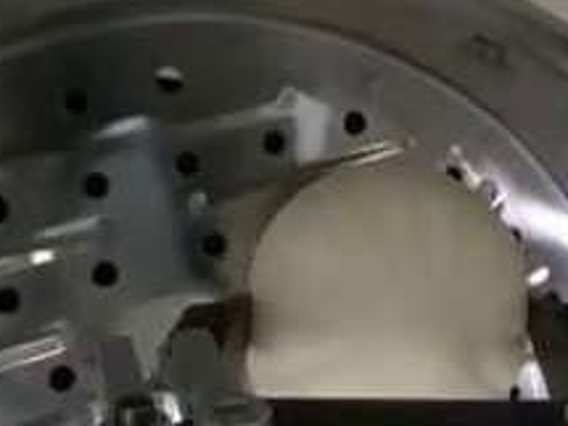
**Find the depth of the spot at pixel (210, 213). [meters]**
0.238 m, roughly.

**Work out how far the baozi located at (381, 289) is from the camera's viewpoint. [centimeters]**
Roughly 22.7 cm.

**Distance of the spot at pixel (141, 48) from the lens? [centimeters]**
Maybe 22.8 cm.

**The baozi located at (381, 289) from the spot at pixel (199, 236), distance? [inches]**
Best guess: 2.0 in.

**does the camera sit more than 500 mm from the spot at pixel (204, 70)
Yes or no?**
No.

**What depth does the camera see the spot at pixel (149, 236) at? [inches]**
Close to 9.2 in.

